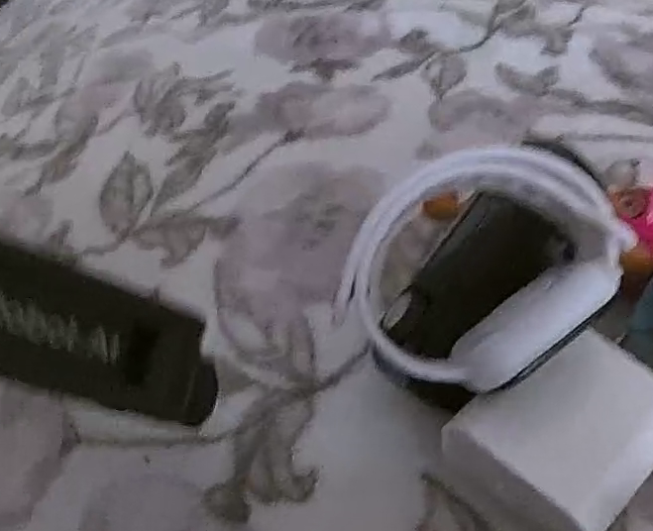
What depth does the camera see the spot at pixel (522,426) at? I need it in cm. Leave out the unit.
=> 11.9
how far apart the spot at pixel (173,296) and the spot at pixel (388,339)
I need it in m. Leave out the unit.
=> 0.095
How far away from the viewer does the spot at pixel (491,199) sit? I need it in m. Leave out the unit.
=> 0.144
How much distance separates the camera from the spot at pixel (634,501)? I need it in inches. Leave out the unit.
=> 5.0
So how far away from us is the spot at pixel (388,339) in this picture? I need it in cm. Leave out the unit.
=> 14.1
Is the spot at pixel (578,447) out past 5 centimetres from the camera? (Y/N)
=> Y
